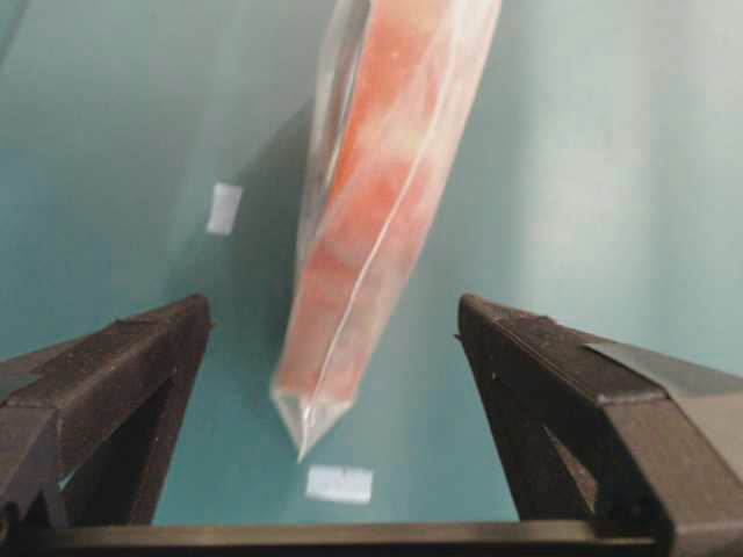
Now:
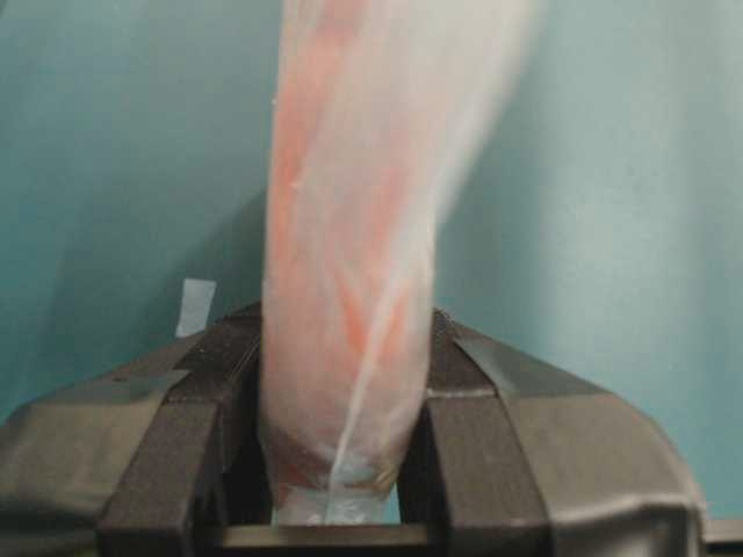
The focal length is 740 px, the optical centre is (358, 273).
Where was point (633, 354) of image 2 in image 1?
[597, 275]
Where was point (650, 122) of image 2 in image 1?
[623, 85]
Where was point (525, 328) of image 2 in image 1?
[507, 248]
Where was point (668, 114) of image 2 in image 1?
[639, 79]
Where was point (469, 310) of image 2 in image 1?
[461, 230]
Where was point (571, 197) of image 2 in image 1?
[553, 143]
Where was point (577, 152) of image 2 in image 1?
[560, 105]
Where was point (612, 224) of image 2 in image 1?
[586, 167]
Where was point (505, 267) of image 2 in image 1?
[493, 196]
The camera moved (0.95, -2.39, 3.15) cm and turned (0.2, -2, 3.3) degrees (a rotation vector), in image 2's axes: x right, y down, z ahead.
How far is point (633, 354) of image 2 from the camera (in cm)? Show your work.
Match in image 1: (597, 275)
Lens distortion: small
With the camera's turn undone = (597, 275) rotated by (-0.2, 2, -3.3) degrees = (626, 263)
Disparity in y = 263 - 354 = -91 px
Pixels from centre = 263 - 273 = -10 px
Depth = (focal length * move down - pixels from centre * move ahead) / disparity = (740 * (-2.39) - (-10) * 3.15) / (-91) = (-1768.6 - (-31.5)) / (-91) = -1737.1 / (-91) = 19.1 cm
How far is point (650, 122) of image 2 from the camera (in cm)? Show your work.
Match in image 1: (623, 85)
Lens distortion: small
With the camera's turn undone = (623, 85) rotated by (-0.2, 2, -3.3) degrees = (641, 69)
Disparity in y = 69 - 122 = -53 px
Pixels from centre = 69 - 273 = -204 px
Depth = (focal length * move down - pixels from centre * move ahead) / disparity = (740 * (-2.39) - (-204) * 3.15) / (-53) = (-1768.6 - (-642.6)) / (-53) = -1126 / (-53) = 21.2 cm
